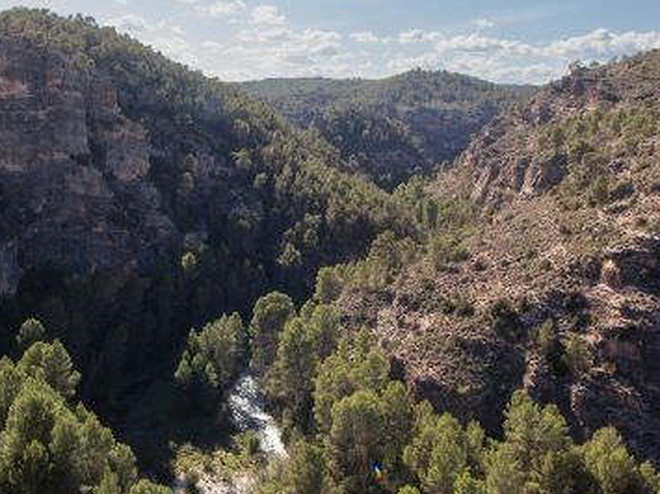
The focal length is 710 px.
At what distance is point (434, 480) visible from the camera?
47.5m

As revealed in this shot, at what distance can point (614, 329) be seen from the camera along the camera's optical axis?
179 ft

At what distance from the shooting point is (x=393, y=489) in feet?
167

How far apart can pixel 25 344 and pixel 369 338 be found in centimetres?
3490

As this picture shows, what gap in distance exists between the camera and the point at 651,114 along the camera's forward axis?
83198 mm

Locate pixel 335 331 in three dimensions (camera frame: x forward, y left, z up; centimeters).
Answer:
(7363, -39, -885)

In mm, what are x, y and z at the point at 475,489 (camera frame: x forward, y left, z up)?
(45204, -8991, -15317)

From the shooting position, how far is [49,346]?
61.8 meters

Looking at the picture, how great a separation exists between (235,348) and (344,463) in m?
27.2

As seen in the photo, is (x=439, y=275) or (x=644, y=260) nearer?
(x=644, y=260)

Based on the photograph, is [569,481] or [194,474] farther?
[194,474]

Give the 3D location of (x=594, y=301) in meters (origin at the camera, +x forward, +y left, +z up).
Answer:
(57.83, -20.68, -4.41)

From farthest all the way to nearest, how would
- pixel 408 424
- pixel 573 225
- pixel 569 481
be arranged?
1. pixel 573 225
2. pixel 408 424
3. pixel 569 481

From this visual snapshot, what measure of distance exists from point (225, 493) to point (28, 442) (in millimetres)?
18347

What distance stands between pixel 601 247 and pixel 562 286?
4527mm

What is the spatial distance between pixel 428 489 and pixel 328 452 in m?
9.71

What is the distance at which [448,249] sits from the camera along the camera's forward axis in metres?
75.5

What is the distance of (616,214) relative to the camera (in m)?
64.7

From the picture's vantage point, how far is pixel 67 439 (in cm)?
4479

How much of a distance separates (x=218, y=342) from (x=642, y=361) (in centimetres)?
4344

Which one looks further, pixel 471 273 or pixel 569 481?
pixel 471 273

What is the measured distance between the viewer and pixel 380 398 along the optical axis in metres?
56.7

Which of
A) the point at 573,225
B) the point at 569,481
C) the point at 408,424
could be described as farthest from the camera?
the point at 573,225
